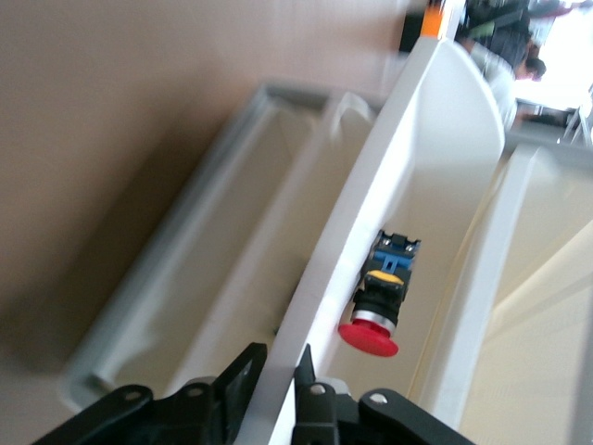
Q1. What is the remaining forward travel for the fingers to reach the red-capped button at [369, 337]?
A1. 4.5 cm

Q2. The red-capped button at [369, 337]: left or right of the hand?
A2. Right

